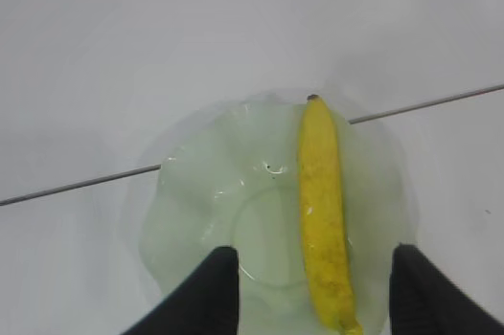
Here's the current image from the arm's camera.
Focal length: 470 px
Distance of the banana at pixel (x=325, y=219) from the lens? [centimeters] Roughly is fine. 39
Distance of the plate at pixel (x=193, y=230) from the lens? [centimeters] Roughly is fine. 40
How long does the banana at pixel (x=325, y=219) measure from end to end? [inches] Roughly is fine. 8
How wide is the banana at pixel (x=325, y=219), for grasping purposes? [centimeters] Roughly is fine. 4
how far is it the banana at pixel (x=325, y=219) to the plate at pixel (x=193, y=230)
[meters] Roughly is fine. 0.11
